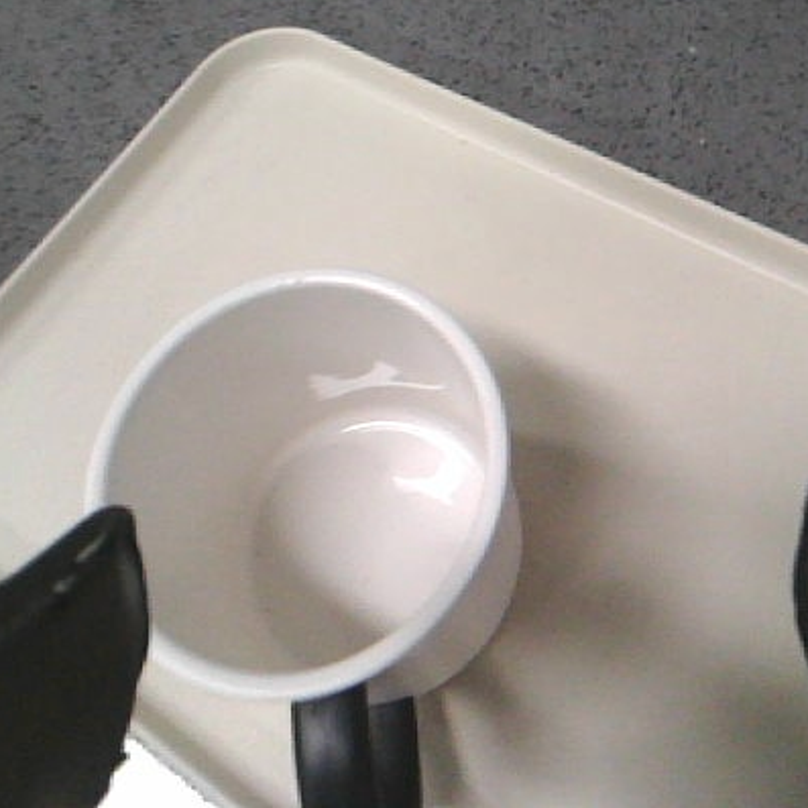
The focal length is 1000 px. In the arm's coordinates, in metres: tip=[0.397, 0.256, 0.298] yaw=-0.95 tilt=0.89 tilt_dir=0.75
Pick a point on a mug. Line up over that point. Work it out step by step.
Mug: pixel (302, 450)
Where the gripper would land: (593, 739)
Error right in the picture ≈ -0.083 m
Error up in the picture ≈ 0.085 m
Picture right, in the arm's axes = (cos(yaw), sin(yaw)) = (cos(-0.95), sin(-0.95)) = (0.582, -0.813)
Picture up, in the arm's axes = (-sin(yaw), cos(yaw)) = (0.813, 0.582)
Move = error right · picture right + error up · picture up = -0.083 · (0.582, -0.813) + 0.085 · (0.813, 0.582) = (0.021, 0.117) m
New position = tip + move = (0.397, 0.256) + (0.021, 0.117) = (0.418, 0.373) m
Distance to move = √(0.021² + 0.117²) = 0.119 m
Lined up before the move (within 0.02 m)? 0.119 ≥ 0.02, so no
